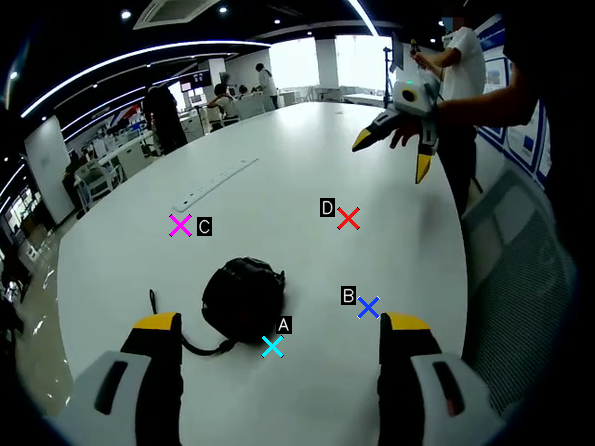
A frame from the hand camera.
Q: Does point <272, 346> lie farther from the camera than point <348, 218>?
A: no
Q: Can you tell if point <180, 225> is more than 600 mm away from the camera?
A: no
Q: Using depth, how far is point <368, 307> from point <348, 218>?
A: roughly 169 mm
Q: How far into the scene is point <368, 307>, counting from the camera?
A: roughly 215 mm
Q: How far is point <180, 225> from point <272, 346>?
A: roughly 308 mm
